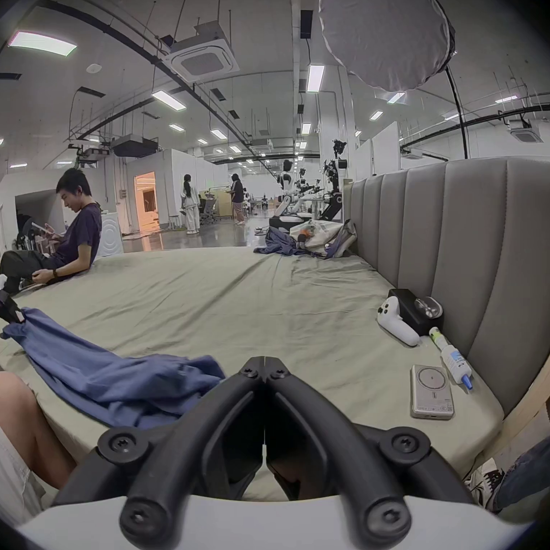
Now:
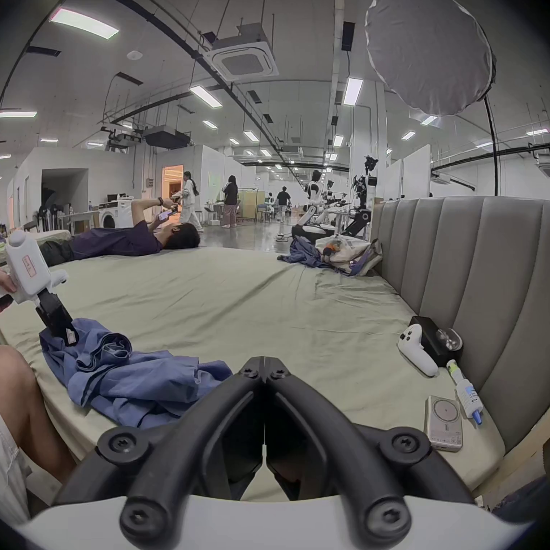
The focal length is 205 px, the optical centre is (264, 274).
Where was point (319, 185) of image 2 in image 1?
[291, 175]
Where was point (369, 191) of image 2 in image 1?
[340, 174]
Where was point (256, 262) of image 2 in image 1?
[233, 257]
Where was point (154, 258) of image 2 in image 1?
[133, 268]
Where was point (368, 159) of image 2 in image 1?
[336, 142]
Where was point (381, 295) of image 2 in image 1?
[358, 273]
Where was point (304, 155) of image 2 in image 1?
[274, 146]
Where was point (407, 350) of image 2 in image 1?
[386, 323]
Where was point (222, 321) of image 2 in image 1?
[201, 318]
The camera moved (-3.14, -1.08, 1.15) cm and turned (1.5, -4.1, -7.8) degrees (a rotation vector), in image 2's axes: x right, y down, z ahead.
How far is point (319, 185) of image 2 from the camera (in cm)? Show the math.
Same point in image 1: (291, 175)
Lens distortion: too large to triangulate
Depth by eye ≈ 399.8 cm
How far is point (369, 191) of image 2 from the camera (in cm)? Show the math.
Same point in image 1: (340, 174)
Lens distortion: too large to triangulate
Depth by eye ≈ 215.0 cm
